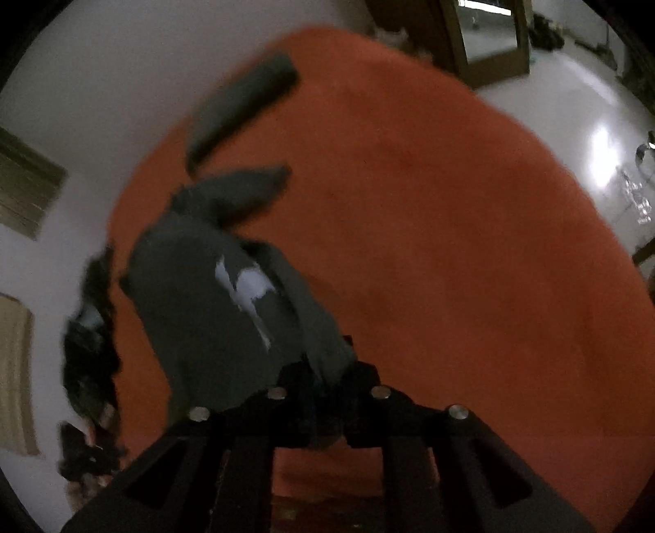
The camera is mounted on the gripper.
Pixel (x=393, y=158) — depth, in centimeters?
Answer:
30 cm
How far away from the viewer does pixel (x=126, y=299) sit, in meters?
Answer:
0.57 m
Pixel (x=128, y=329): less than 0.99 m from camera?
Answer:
Yes
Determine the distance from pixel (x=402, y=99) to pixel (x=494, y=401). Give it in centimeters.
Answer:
43 cm
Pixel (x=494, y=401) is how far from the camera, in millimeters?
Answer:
175 mm
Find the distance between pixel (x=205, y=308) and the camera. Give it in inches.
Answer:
13 in
